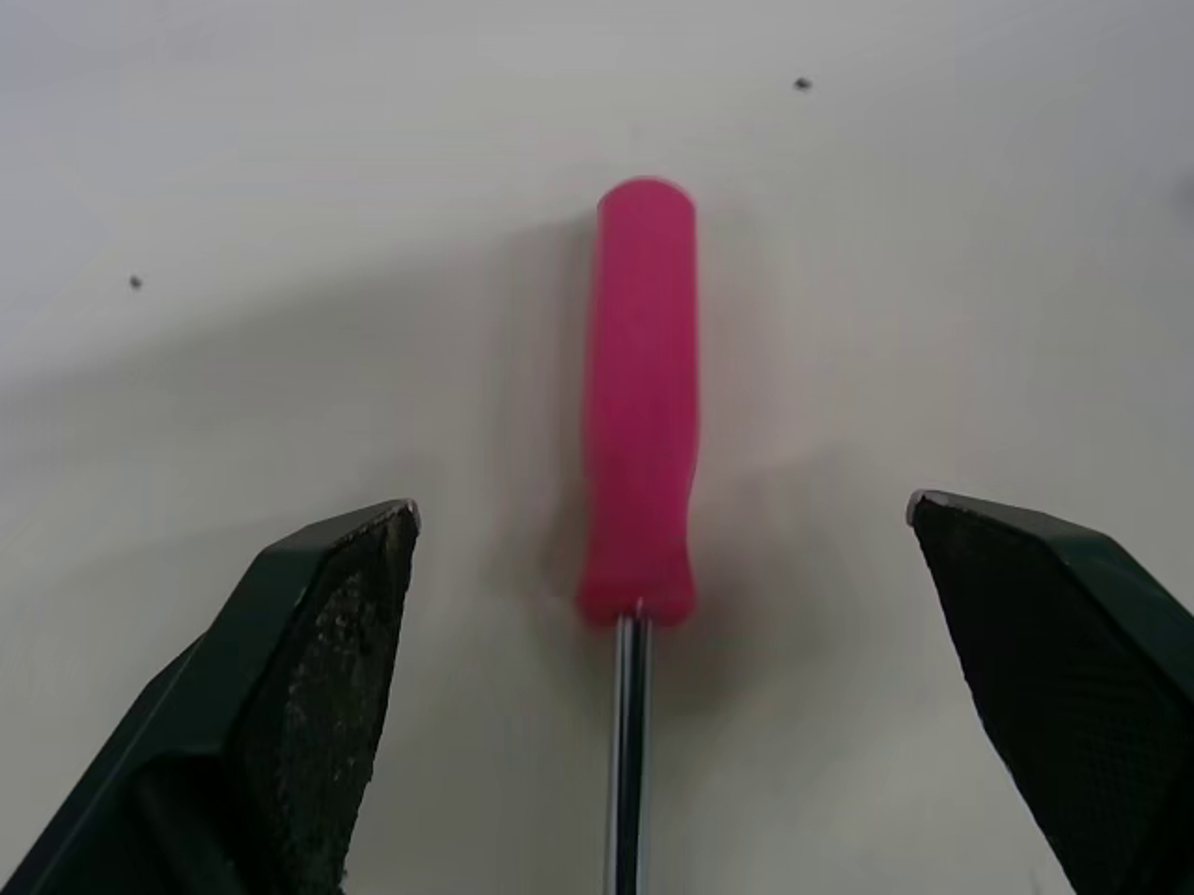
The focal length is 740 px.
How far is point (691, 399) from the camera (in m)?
0.124
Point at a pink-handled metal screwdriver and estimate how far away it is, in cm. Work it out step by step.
Pixel: (640, 392)
Edge pixels: (589, 536), (684, 538)
Apparent size = sqrt((684 - 589)**2 + (538 - 536)**2) = 95 px
True size ~ 1.5 cm
Distance = focal length * true size / apparent size = 740 * 1.5 / 95 = 11.7 cm
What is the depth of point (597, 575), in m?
0.109
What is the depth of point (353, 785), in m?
0.075
